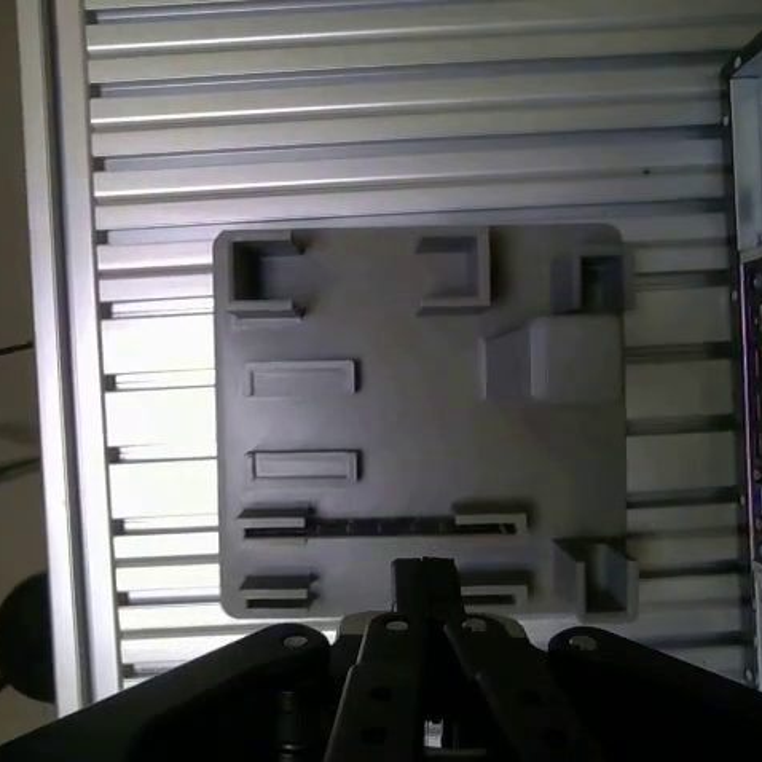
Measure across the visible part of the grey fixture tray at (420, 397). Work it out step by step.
Actual size ≈ 21.5 cm
Opposite edges: (219, 429), (623, 421)
Apparent size = √((623 − 219)² + (429 − 421)²) = 404 px
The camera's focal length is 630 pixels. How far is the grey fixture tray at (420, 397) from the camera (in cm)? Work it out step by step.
Depth = focal length × actual size ÷ apparent size = 630 × 21.5 ÷ 404 = 33.5 cm
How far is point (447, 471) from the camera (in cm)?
33.3
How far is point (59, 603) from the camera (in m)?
0.341
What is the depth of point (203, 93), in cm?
33.9
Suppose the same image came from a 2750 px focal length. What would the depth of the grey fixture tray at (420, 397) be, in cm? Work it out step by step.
Depth = focal length × actual size ÷ apparent size = 2750 × 21.5 ÷ 404 = 146.3 cm
